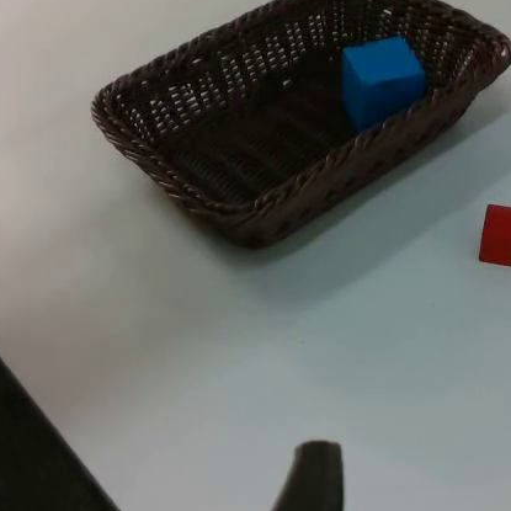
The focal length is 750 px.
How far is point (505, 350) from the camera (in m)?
0.47
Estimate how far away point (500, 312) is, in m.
0.49
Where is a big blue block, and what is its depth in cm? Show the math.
Pixel: (384, 80)
Opposite edges: (343, 95), (416, 58)
Apparent size = sqrt((416 - 343)**2 + (95 - 58)**2) = 82 px
Actual size ~ 6.4 cm
Depth = focal length * actual size / apparent size = 750 * 6.4 / 82 = 58.5 cm
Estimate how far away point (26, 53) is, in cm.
72.8
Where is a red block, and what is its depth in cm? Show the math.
Pixel: (505, 228)
Opposite edges: (499, 264), (508, 207)
Apparent size = sqrt((508 - 499)**2 + (264 - 207)**2) = 58 px
Actual size ~ 3.9 cm
Depth = focal length * actual size / apparent size = 750 * 3.9 / 58 = 50.4 cm
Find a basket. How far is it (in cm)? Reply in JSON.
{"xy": [234, 120], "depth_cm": 63.0}
